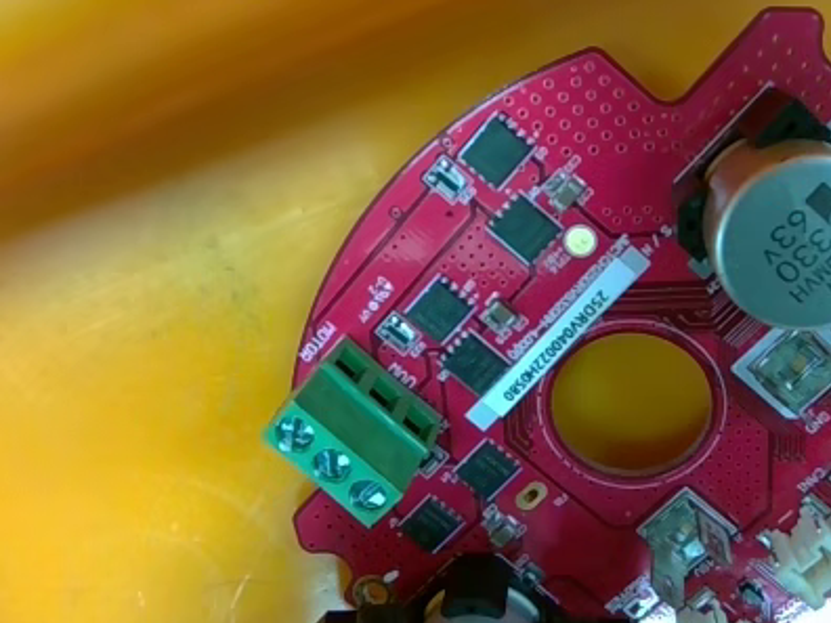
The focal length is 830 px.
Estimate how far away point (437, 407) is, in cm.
10.0
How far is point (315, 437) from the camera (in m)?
0.089
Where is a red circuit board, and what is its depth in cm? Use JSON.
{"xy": [630, 162], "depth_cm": 9.1}
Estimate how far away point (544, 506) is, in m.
0.102
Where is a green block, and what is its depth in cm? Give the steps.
Pixel: (357, 433)
Edges: (303, 386), (410, 477)
Size in the image = √((410 − 303)² + (477 − 386)²) = 140 px
Real size ≈ 1.6 cm
Depth = focal length × real size ÷ size in the image = 830 × 1.6 ÷ 140 = 9.5 cm
